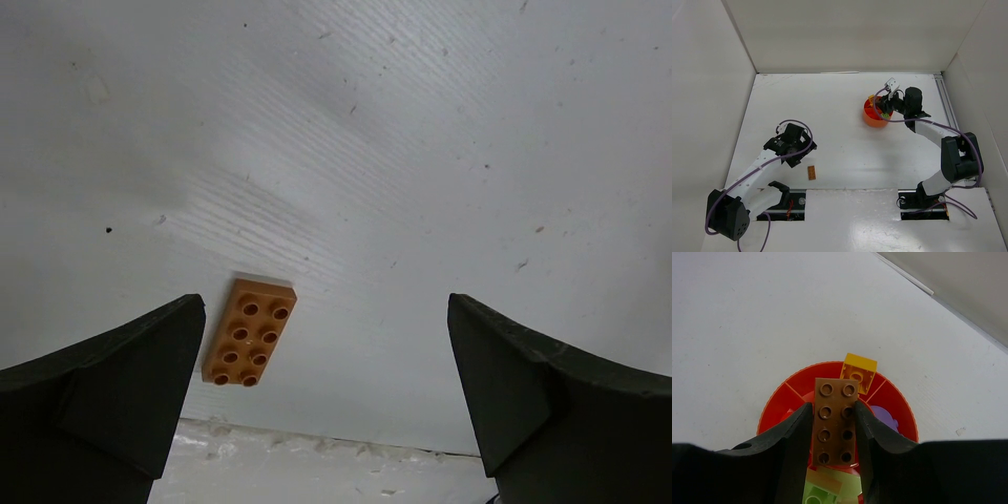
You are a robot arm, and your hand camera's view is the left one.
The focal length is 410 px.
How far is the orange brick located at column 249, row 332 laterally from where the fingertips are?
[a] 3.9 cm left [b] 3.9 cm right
[a]
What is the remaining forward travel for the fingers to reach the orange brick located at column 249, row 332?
2.0 cm
